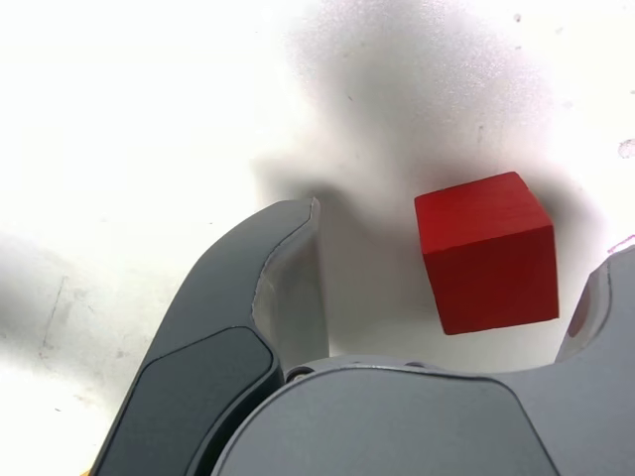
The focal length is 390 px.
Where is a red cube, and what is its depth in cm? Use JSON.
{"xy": [486, 230], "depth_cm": 12.5}
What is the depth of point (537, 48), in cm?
12.6
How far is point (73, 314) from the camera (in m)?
0.231
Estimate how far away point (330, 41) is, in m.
0.133
